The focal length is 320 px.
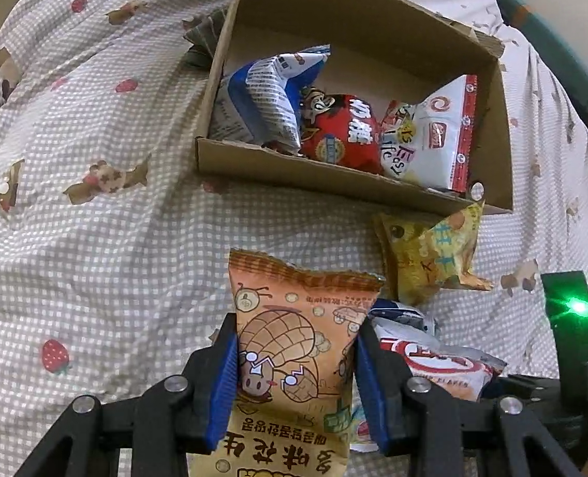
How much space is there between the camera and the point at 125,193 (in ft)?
0.744

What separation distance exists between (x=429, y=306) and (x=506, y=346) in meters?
0.120

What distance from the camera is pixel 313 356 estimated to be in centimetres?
10.0

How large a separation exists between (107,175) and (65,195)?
0.132 feet

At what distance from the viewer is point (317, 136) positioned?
0.797 ft

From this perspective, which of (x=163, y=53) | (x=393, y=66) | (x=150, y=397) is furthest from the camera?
(x=393, y=66)

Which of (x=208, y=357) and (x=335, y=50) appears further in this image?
(x=335, y=50)

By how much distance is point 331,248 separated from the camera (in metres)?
0.259

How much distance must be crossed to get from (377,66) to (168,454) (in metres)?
0.389

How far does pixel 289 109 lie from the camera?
211mm

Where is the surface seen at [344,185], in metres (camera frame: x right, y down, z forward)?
(0.038, -0.040, 0.238)

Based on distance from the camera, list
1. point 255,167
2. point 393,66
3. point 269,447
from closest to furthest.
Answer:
point 269,447
point 255,167
point 393,66

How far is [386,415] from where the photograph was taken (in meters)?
0.067

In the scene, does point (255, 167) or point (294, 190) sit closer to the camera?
point (255, 167)

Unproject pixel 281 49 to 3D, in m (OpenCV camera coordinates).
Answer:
(-0.013, -0.198, 0.292)

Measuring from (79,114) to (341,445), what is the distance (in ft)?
1.064

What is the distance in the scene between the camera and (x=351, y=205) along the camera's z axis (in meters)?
0.280

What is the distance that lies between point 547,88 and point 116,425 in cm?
90.2

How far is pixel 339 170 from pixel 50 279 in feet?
0.710

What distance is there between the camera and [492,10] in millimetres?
725

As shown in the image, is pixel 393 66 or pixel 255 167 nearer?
pixel 255 167

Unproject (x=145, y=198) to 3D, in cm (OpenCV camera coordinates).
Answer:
(-11.4, -3.1, 22.5)

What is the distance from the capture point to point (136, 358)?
0.595ft
